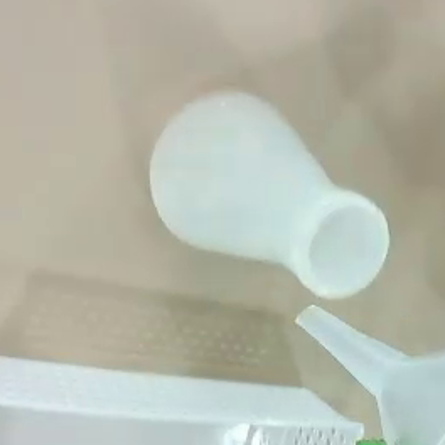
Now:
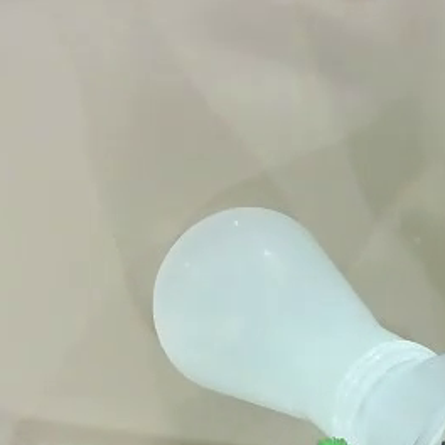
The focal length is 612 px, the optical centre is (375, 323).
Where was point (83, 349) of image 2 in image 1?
[90, 211]
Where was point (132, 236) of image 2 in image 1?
[136, 115]
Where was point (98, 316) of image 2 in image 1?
[104, 182]
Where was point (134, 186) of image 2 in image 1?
[139, 73]
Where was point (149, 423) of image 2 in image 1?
[142, 277]
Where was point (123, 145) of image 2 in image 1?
[132, 39]
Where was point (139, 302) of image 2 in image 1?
[139, 171]
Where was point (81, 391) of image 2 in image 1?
[86, 248]
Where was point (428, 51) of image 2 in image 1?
out of view
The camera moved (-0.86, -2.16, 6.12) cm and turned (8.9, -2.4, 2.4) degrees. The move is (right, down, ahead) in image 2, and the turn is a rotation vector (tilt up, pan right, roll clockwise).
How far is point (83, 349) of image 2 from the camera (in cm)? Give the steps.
In image 1: (90, 211)
Lens distortion: too large to triangulate
Depth by eye: about 30.2 cm
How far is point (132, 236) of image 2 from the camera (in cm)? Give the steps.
In image 1: (136, 115)
Lens distortion: too large to triangulate
Depth by eye: about 30.1 cm
